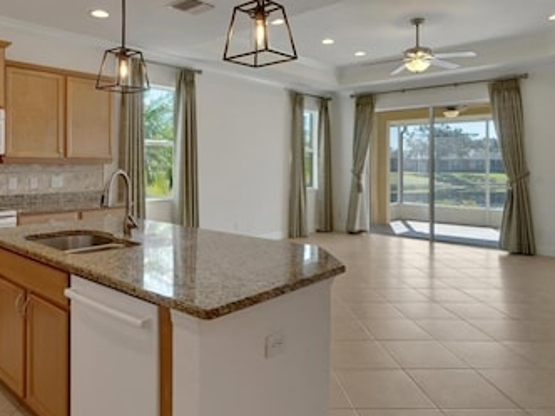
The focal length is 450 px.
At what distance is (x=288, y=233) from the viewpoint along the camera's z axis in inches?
323

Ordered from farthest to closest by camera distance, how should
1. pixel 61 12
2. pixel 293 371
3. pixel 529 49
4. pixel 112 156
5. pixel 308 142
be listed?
pixel 308 142, pixel 529 49, pixel 112 156, pixel 61 12, pixel 293 371

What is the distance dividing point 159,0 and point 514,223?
593 cm

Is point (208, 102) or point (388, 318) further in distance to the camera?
point (208, 102)

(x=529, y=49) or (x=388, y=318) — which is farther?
(x=529, y=49)

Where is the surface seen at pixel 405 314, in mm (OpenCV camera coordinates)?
(1094, 922, 4258)

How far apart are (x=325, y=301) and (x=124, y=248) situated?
101 centimetres

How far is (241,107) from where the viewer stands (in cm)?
714

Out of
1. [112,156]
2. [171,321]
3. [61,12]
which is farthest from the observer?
[112,156]

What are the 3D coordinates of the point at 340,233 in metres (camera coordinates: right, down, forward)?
(1.14, 0.45, 8.97)

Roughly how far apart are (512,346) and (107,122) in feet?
13.9

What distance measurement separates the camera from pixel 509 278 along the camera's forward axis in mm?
5693

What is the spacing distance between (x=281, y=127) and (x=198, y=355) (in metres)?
6.84

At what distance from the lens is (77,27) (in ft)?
14.5

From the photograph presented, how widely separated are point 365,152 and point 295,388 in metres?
7.16

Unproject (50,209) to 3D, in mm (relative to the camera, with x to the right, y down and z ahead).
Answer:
(-2162, 13, 4123)

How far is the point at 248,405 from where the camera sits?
5.38 ft

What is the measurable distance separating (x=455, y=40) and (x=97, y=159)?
16.3ft

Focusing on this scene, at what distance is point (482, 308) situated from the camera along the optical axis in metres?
4.53

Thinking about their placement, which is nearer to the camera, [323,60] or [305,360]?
[305,360]

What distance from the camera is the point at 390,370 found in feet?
10.5

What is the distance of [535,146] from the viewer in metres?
7.02

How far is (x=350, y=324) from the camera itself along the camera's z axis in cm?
396
